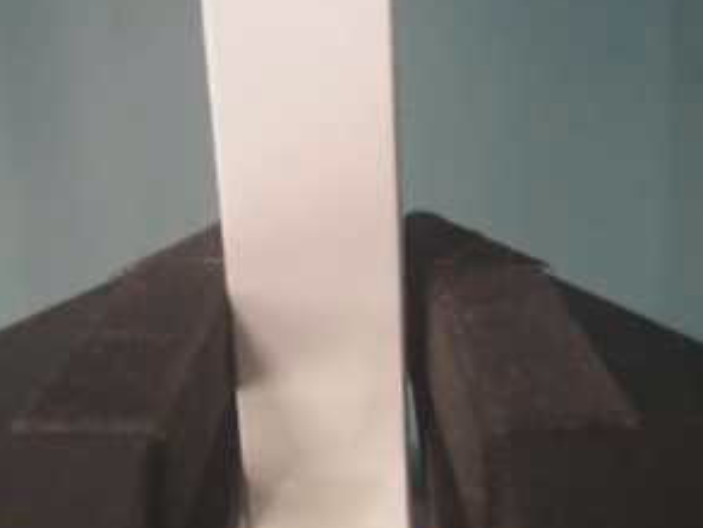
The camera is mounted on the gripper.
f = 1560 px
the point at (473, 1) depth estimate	15.4 in
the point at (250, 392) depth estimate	5.3 in
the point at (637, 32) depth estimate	15.5 in
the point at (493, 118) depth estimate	16.0 in
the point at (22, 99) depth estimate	16.0 in
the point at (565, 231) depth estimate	16.7 in
